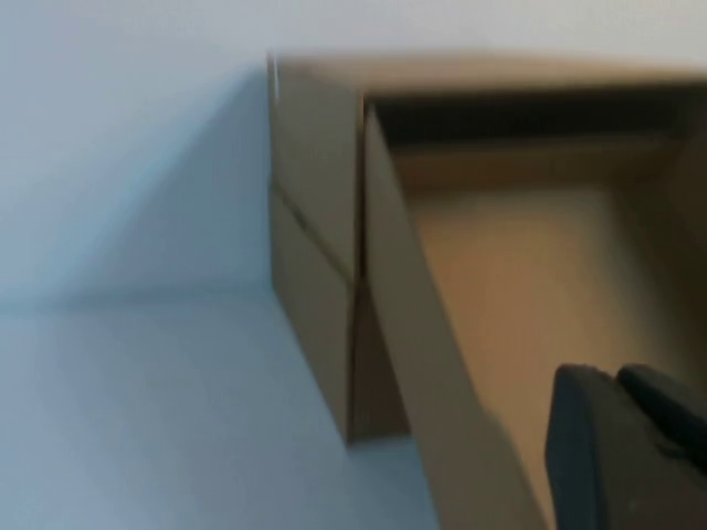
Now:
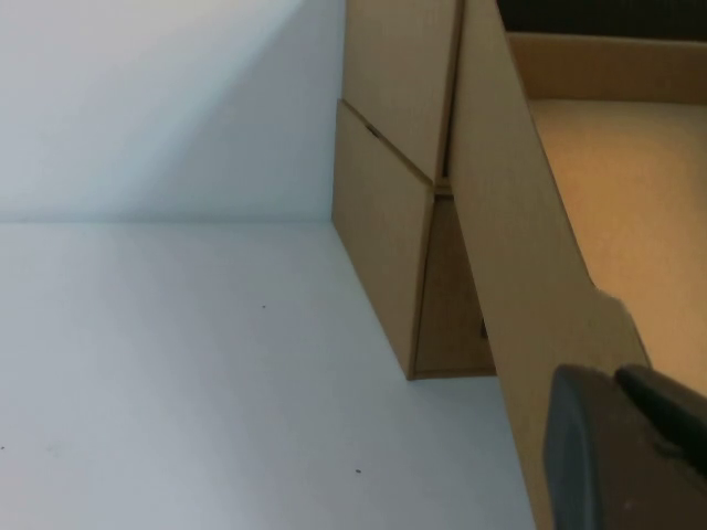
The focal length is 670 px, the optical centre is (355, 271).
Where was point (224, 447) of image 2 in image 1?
out of view
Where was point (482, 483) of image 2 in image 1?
out of view
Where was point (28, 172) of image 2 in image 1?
out of view
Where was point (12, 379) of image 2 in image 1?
out of view
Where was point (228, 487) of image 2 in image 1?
out of view
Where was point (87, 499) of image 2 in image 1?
out of view
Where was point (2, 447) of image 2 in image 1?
out of view
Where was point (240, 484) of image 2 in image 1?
out of view
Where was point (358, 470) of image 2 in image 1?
out of view
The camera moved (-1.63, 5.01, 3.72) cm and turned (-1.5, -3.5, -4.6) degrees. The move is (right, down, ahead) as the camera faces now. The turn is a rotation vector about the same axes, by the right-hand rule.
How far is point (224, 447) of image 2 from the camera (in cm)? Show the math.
Same point in image 1: out of view, so can't triangulate
Estimated depth ≈ 36.5 cm
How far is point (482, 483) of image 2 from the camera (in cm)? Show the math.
Same point in image 1: out of view, so can't triangulate
Estimated depth ≈ 35.4 cm
